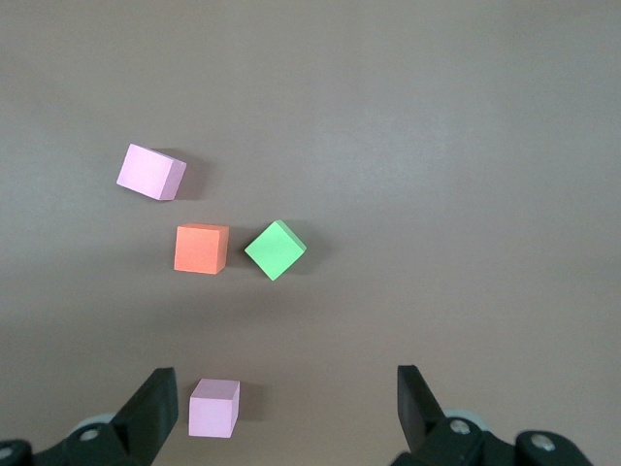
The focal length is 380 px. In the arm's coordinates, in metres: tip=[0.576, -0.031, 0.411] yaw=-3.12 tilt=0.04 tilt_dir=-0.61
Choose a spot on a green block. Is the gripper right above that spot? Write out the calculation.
Green block: pixel (277, 248)
Spot straight below the gripper: (312, 248)
Error right in the picture ≈ -0.047 m
Error up in the picture ≈ 0.010 m
Picture right, in the arm's axes = (cos(yaw), sin(yaw)) = (cos(-3.12), sin(-3.12)) = (-1.000, -0.022)
Picture up, in the arm's axes = (-sin(yaw), cos(yaw)) = (0.022, -1.000)
Move = error right × picture right + error up × picture up = -0.047 × (-1.000, -0.022) + 0.010 × (0.022, -1.000) = (0.047, -0.009) m
Target = tip + move = (0.576, -0.031) + (0.047, -0.009) = (0.623, -0.040) m
Distance to move = √(0.047² + (-0.009)²) = 0.048 m
Lined up (within 0.02 m)? 0.048 ≥ 0.02, so no
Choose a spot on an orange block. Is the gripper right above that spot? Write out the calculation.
Orange block: pixel (201, 247)
Spot straight below the gripper: (312, 248)
Error right in the picture ≈ -0.152 m
Error up in the picture ≈ 0.012 m
Picture right, in the arm's axes = (cos(yaw), sin(yaw)) = (cos(-3.12), sin(-3.12)) = (-1.000, -0.022)
Picture up, in the arm's axes = (-sin(yaw), cos(yaw)) = (0.022, -1.000)
Move = error right × picture right + error up × picture up = -0.152 × (-1.000, -0.022) + 0.012 × (0.022, -1.000) = (0.152, -0.009) m
Target = tip + move = (0.576, -0.031) + (0.152, -0.009) = (0.728, -0.040) m
Distance to move = √(0.152² + (-0.009)²) = 0.152 m
Lined up (within 0.02 m)? 0.152 ≥ 0.02, so no
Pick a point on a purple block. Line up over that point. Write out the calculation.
Purple block: pixel (151, 174)
Spot straight below the gripper: (312, 248)
Error right in the picture ≈ -0.215 m
Error up in the picture ≈ 0.113 m
Picture right, in the arm's axes = (cos(yaw), sin(yaw)) = (cos(-3.12), sin(-3.12)) = (-1.000, -0.022)
Picture up, in the arm's axes = (-sin(yaw), cos(yaw)) = (0.022, -1.000)
Move = error right × picture right + error up × picture up = -0.215 × (-1.000, -0.022) + 0.113 × (0.022, -1.000) = (0.217, -0.108) m
Target = tip + move = (0.576, -0.031) + (0.217, -0.108) = (0.793, -0.139) m
Distance to move = √(0.217² + (-0.108)²) = 0.242 m
Lined up before moving (within 0.02 m)? 0.242 ≥ 0.02, so no
